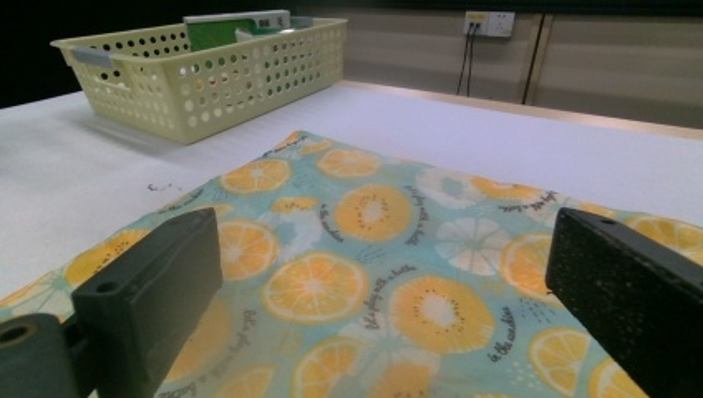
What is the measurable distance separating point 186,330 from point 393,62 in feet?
5.447

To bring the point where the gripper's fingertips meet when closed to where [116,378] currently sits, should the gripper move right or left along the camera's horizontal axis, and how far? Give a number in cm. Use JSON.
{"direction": "left", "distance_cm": 4.8}

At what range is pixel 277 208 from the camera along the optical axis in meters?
0.241

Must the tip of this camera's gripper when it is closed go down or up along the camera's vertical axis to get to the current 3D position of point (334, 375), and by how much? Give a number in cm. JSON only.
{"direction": "down", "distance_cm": 6.3}

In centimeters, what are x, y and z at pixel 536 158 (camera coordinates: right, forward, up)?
(15.4, 29.8, 3.3)

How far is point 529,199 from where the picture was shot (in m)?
0.231

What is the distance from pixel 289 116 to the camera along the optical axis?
0.401 meters

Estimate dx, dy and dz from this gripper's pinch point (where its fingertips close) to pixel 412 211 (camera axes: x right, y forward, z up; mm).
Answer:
(29, 113, -1)

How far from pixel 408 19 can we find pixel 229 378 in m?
1.578

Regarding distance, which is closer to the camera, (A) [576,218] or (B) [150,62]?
(A) [576,218]

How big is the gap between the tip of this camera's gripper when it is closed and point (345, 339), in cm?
7.1

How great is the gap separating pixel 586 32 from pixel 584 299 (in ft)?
4.675

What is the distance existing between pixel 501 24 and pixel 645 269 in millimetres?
1458

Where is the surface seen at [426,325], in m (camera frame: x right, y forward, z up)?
(0.034, 0.159, -0.056)

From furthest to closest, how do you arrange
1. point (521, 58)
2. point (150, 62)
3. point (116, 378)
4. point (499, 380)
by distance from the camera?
point (521, 58), point (150, 62), point (499, 380), point (116, 378)

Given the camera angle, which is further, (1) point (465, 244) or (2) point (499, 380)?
(1) point (465, 244)

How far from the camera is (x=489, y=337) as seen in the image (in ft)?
0.502

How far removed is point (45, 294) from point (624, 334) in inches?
9.76

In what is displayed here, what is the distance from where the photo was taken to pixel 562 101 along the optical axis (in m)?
1.319

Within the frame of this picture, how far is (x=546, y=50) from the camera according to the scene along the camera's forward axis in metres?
1.259

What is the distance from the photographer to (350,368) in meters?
0.143

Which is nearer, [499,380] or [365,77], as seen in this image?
[499,380]

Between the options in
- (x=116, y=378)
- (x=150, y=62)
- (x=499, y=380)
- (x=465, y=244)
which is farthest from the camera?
(x=150, y=62)

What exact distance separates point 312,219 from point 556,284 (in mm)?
161

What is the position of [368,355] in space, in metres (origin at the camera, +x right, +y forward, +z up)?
(0.007, 0.148, -0.065)

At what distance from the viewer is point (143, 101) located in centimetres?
34.5

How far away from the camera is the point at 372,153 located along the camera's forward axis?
28.8 cm
